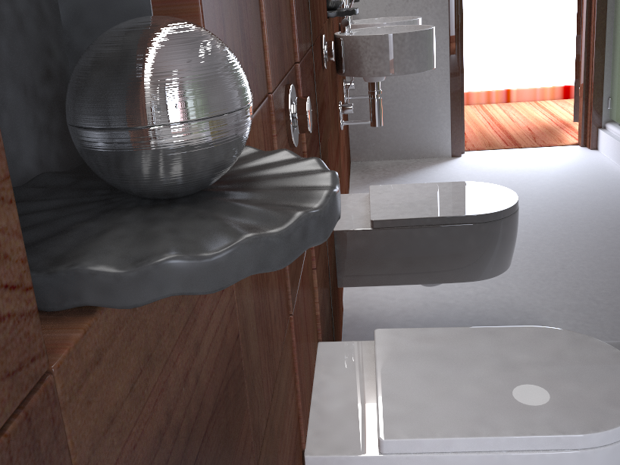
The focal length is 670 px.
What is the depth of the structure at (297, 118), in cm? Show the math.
Edges: (291, 83), (297, 147)
Actual span ≈ 9.8 cm
Span in pixels = √((297 − 291)² + (147 − 83)²) = 64 px
Distance = focal length × actual span / span in pixels = 670 × 9.8 / 64 = 102.6 cm
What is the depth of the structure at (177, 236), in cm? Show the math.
Edges: (24, 244), (340, 209)
Actual span ≈ 19.0 cm
Span in pixels = √((340 − 24)² + (244 − 209)²) = 318 px
Distance = focal length × actual span / span in pixels = 670 × 19.0 / 318 = 40.0 cm
